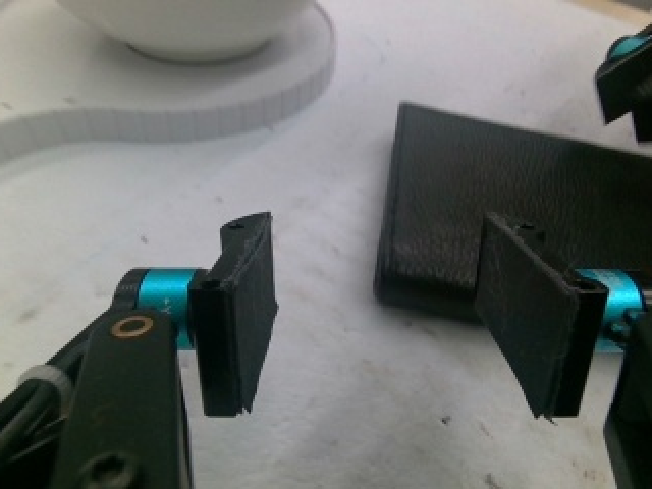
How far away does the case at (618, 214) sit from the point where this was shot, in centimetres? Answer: Maybe 15.6 centimetres.
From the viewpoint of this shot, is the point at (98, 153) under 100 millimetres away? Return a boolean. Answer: false
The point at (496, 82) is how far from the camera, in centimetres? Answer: Somewhere near 25.4 centimetres.
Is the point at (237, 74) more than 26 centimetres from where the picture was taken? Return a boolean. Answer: false
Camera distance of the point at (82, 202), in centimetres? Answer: 16.2 centimetres or so.
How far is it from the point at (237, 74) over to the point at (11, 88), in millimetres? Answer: The distance is about 90 millimetres.
